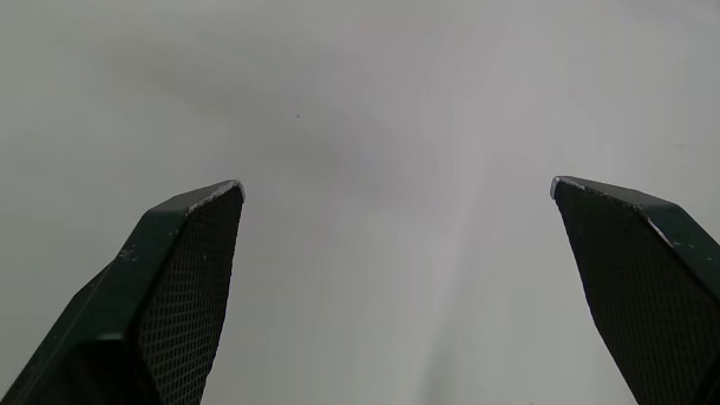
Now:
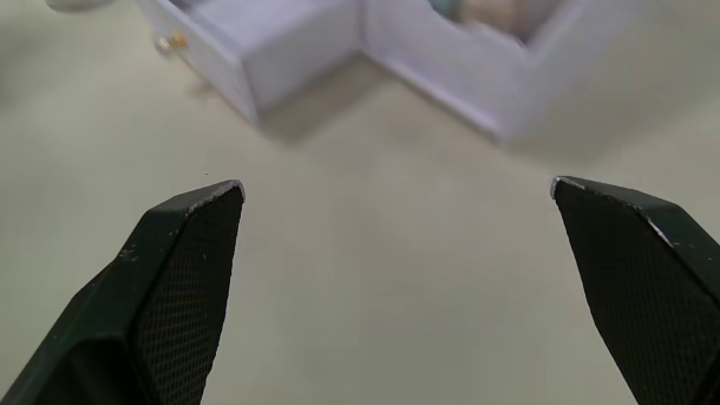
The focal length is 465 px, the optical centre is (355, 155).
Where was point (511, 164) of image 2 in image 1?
out of view
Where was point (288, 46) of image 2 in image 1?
out of view
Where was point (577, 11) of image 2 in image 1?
out of view
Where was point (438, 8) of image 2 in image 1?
out of view
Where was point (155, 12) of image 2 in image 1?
out of view
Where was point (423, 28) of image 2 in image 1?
out of view
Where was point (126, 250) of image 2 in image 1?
on the gripper
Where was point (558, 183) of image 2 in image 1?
on the gripper
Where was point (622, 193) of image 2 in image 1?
on the gripper
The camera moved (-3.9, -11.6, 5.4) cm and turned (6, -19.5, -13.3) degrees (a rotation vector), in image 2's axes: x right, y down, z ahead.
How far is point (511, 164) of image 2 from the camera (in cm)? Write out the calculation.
Same point in image 1: out of view, so can't triangulate
Depth: about 27.4 cm
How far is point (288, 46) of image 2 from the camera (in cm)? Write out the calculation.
Same point in image 1: out of view, so can't triangulate
Depth: about 27.1 cm
